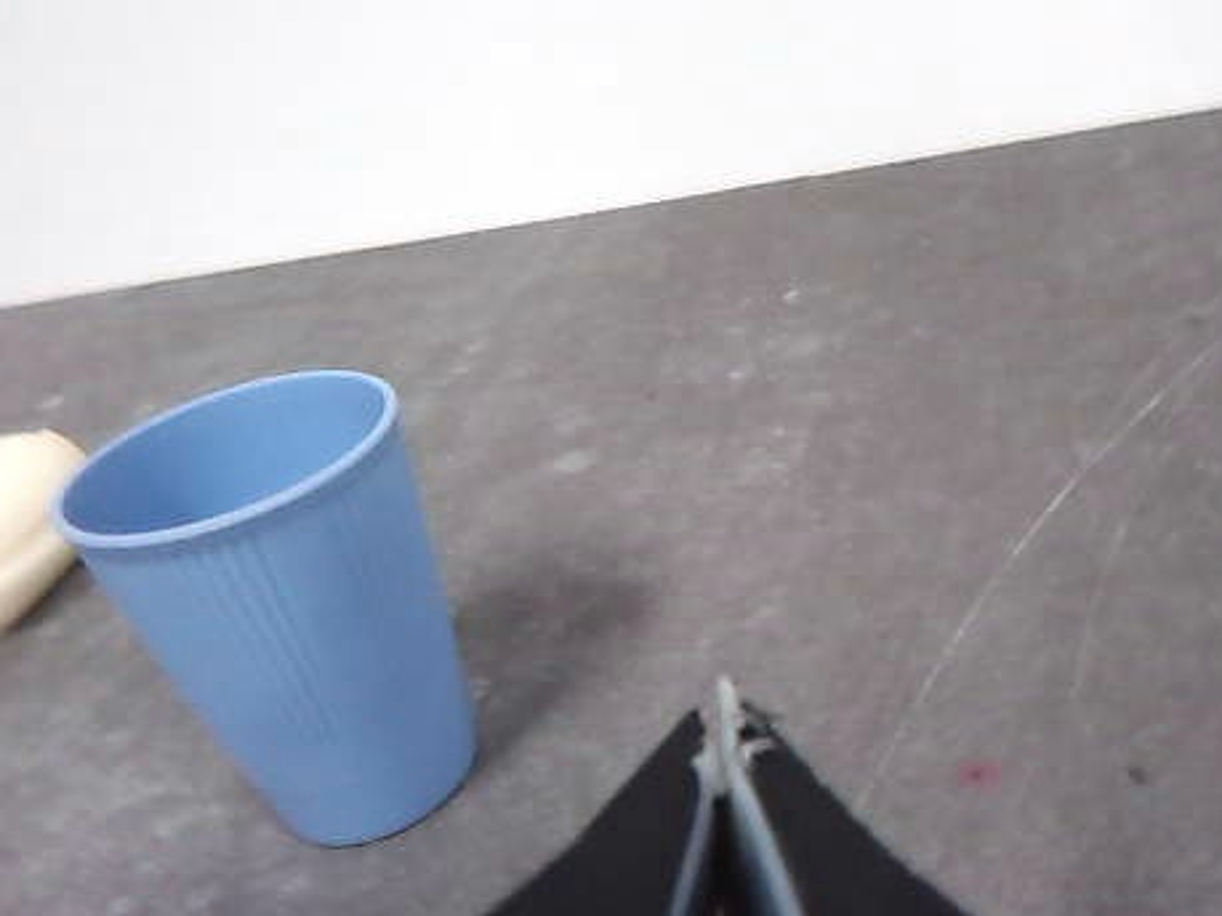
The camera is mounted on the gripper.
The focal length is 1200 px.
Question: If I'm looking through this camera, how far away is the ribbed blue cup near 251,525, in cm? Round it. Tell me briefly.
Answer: In this image, the depth of the ribbed blue cup near 251,525 is roughly 26 cm.

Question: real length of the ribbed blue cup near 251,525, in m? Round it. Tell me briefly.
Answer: Measured end to end, the ribbed blue cup near 251,525 is approximately 0.12 m.

